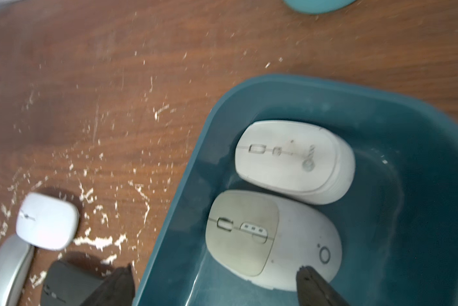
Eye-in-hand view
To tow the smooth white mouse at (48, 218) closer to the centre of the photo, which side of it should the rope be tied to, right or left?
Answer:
Right.
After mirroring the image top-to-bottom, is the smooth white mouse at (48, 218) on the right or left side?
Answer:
Left.
